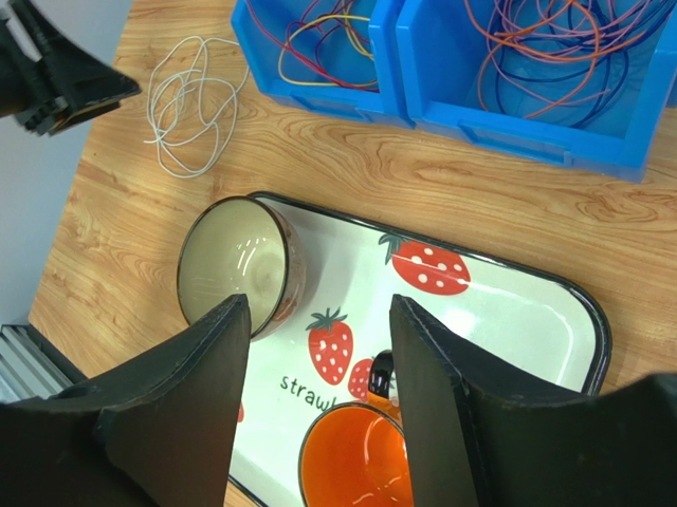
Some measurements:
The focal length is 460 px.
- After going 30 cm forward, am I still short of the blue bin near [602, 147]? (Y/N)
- N
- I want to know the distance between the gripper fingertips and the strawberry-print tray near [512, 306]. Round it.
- 22 cm
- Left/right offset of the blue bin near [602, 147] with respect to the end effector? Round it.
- Right: 16 cm
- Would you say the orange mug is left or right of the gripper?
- Right
